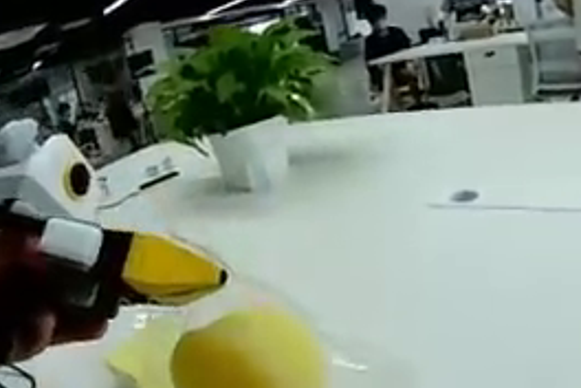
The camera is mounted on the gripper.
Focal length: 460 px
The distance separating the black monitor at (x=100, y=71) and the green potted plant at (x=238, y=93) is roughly 5.686 metres.
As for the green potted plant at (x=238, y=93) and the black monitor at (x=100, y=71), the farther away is the black monitor.
